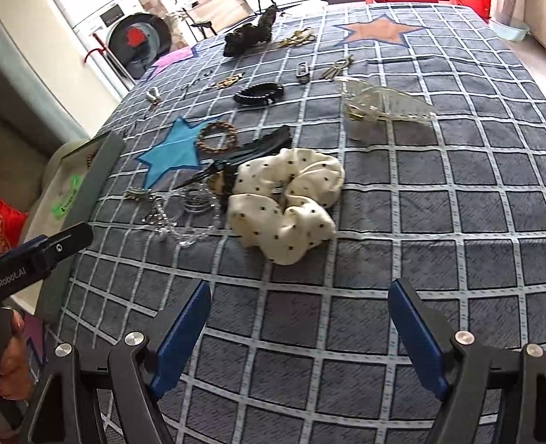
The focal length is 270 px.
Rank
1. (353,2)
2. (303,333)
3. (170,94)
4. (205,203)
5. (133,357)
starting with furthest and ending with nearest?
(353,2)
(170,94)
(205,203)
(303,333)
(133,357)

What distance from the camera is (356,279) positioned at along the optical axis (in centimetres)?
16.2

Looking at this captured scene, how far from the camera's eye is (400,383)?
12.1cm

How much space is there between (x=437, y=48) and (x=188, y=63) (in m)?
0.473

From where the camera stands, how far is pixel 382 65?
26.4 centimetres

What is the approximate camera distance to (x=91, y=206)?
319mm

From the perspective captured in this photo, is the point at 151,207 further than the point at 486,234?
Yes

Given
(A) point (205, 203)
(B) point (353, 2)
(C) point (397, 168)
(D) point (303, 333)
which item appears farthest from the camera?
(B) point (353, 2)

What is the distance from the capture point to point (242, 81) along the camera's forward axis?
1.124ft

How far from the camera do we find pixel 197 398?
0.155 m

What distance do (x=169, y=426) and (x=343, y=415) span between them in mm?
126

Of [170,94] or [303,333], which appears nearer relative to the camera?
[303,333]

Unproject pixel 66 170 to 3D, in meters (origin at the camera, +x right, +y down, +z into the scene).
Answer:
(-0.424, -0.097, 0.432)

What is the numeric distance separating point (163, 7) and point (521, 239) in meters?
2.383

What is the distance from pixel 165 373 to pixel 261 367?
0.098 meters

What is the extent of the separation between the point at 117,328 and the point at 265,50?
0.431 meters

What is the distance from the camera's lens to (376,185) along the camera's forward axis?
0.188 meters

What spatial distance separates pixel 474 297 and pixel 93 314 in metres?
0.327

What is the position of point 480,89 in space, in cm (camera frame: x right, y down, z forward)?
(21.2, -13.6, 19.7)

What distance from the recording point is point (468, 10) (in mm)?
288

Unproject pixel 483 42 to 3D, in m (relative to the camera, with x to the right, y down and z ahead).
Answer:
(0.291, -0.253, 0.234)

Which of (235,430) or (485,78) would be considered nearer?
(235,430)

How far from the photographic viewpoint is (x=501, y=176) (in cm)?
15.2
